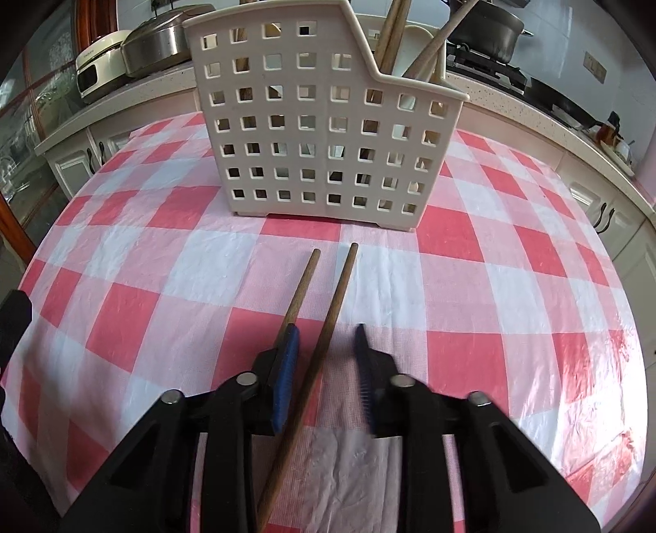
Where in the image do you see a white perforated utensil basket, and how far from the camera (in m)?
(320,119), 0.115 m

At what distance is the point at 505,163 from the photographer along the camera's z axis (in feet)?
0.923

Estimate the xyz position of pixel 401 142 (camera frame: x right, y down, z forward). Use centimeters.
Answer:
(3.9, -7.0, 12.1)

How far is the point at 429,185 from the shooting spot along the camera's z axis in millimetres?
141

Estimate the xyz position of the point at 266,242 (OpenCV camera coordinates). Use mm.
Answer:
(-43, -20, 168)

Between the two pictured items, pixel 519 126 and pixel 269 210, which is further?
pixel 519 126

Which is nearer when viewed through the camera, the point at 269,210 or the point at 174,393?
the point at 174,393

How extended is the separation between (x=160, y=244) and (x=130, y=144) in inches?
12.98

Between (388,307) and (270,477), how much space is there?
0.368 feet

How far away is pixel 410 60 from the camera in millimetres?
119

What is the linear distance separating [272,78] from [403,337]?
0.153 m

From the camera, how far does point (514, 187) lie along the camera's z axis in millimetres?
243

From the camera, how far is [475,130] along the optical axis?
33.4 centimetres

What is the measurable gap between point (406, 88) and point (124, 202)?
0.280m

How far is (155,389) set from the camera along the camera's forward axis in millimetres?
105

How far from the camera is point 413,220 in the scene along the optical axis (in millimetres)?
167

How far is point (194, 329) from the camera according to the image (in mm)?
129

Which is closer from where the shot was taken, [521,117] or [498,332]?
[498,332]
